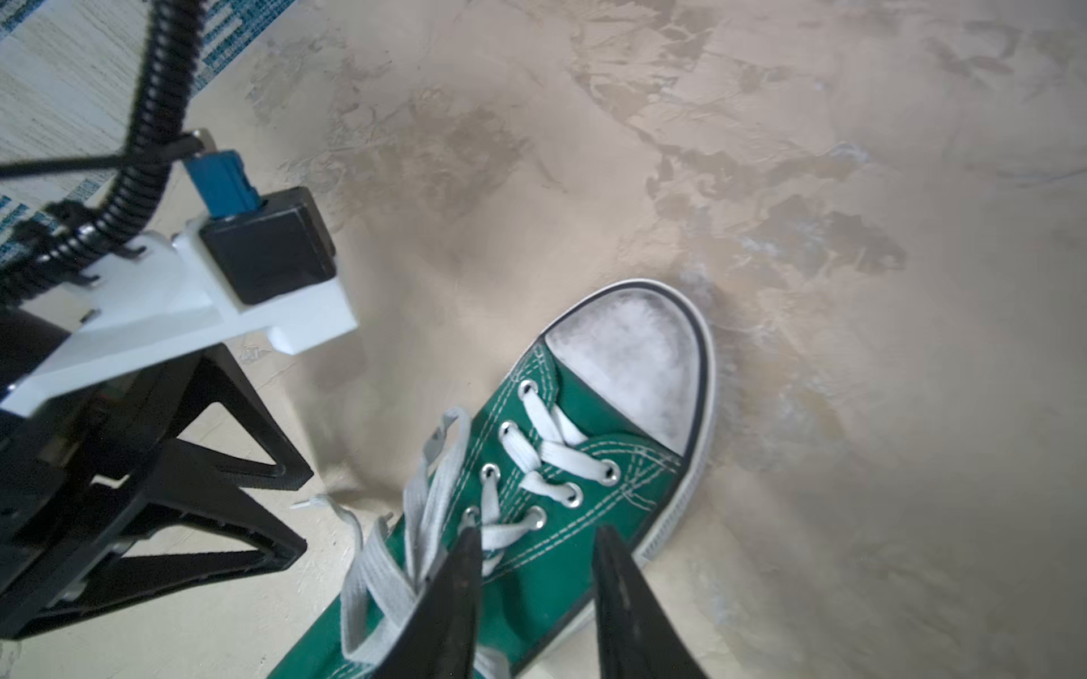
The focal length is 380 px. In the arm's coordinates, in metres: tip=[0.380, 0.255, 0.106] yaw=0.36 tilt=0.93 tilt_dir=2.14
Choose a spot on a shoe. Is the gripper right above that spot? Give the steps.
Shoe: pixel (579, 451)
Spot straight below the gripper: (573, 542)
Error right in the picture ≈ 0.005 m
Error up in the picture ≈ 0.029 m
Picture right, in the arm's axes = (cos(yaw), sin(yaw)) = (cos(0.36), sin(0.36)) = (0.936, 0.352)
Picture up, in the arm's axes = (-sin(yaw), cos(yaw)) = (-0.352, 0.936)
Move = error right * picture right + error up * picture up = 0.005 * (0.936, 0.352) + 0.029 * (-0.352, 0.936) = (-0.006, 0.029) m
Goal = tip + move = (0.380, 0.255) + (-0.006, 0.029) = (0.374, 0.284) m
Length of the move = sqrt((-0.006)^2 + 0.029^2) = 0.030 m
Lined up (within 0.02 m)? 0.030 >= 0.02, so no
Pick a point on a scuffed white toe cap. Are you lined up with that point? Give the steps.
Scuffed white toe cap: pixel (632, 340)
Spot straight below the gripper: (573, 542)
Error right in the picture ≈ 0.029 m
Error up in the picture ≈ 0.068 m
Picture right, in the arm's axes = (cos(yaw), sin(yaw)) = (cos(0.36), sin(0.36)) = (0.936, 0.352)
Picture up, in the arm's axes = (-sin(yaw), cos(yaw)) = (-0.352, 0.936)
Move = error right * picture right + error up * picture up = 0.029 * (0.936, 0.352) + 0.068 * (-0.352, 0.936) = (0.003, 0.074) m
Goal = tip + move = (0.380, 0.255) + (0.003, 0.074) = (0.383, 0.329) m
Length of the move = sqrt(0.003^2 + 0.074^2) = 0.074 m
Lined up (within 0.02 m)? 0.074 >= 0.02, so no
